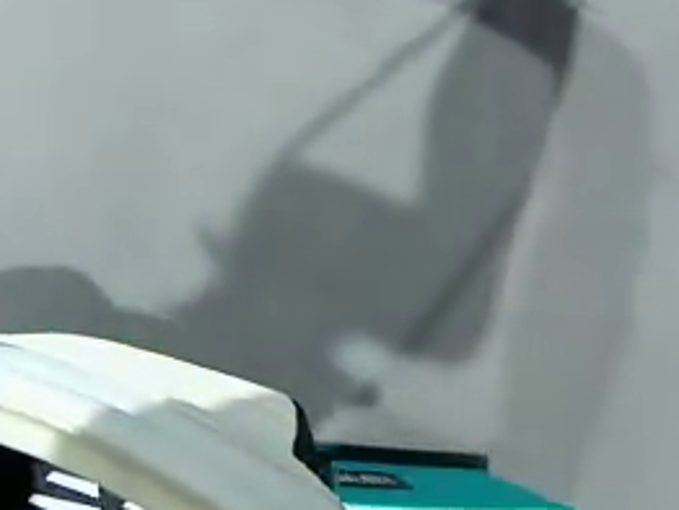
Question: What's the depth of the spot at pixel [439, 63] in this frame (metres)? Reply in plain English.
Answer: The z-distance from the camera to the spot at pixel [439, 63] is 0.449 metres.

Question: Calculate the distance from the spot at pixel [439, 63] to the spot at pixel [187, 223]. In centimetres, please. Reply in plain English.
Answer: Measured in 3D, the distance from the spot at pixel [439, 63] to the spot at pixel [187, 223] is 24.5 centimetres.

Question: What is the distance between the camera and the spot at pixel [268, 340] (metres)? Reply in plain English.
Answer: Measured from the camera, the spot at pixel [268, 340] is 0.383 metres away.

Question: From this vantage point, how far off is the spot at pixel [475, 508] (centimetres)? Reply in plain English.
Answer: Looking through the camera, the spot at pixel [475, 508] is about 24.5 centimetres away.

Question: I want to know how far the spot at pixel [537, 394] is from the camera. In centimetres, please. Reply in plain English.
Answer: From the viewpoint of this photo, the spot at pixel [537, 394] is 40.5 centimetres away.

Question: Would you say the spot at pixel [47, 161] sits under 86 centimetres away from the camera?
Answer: Yes

